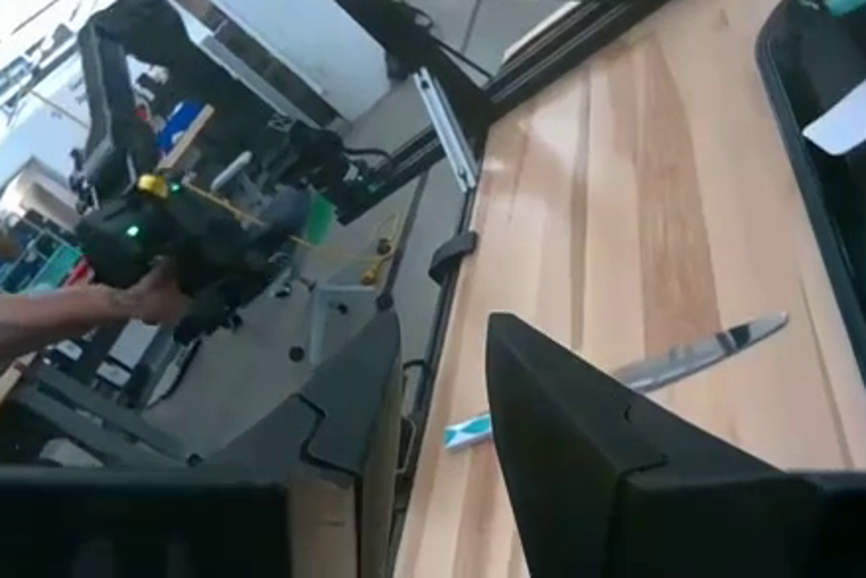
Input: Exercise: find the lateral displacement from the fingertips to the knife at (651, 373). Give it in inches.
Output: Right: 5.6 inches
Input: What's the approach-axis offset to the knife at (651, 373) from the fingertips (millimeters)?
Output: Approximately 212 millimeters
